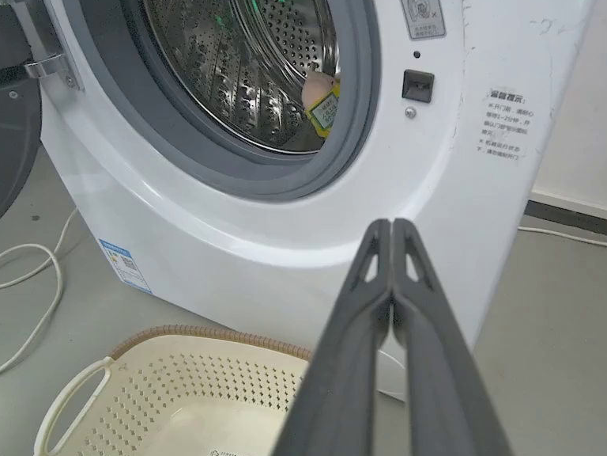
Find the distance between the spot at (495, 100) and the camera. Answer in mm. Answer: 229
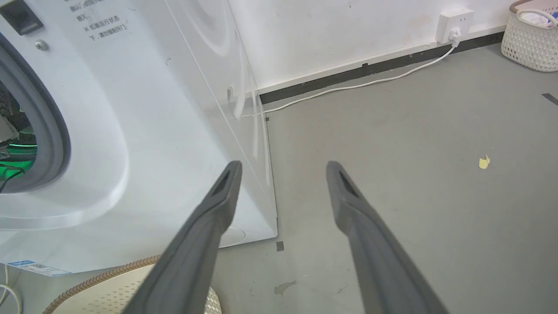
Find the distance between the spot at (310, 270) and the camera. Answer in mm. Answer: 430
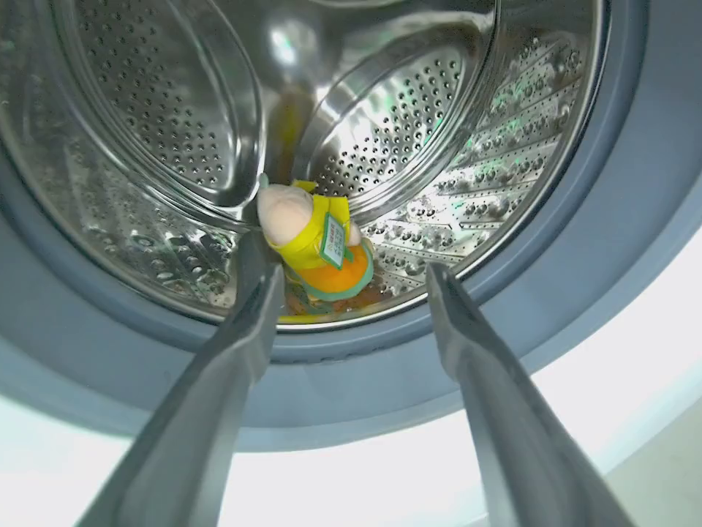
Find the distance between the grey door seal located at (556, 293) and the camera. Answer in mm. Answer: 213
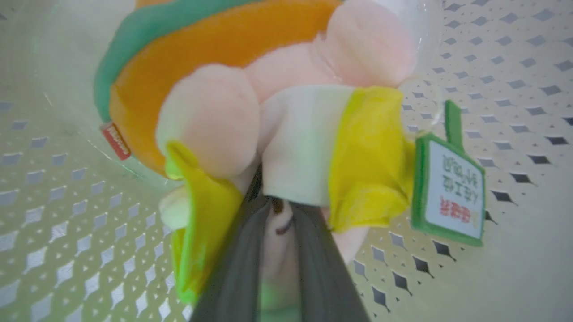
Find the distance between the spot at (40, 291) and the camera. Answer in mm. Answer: 83
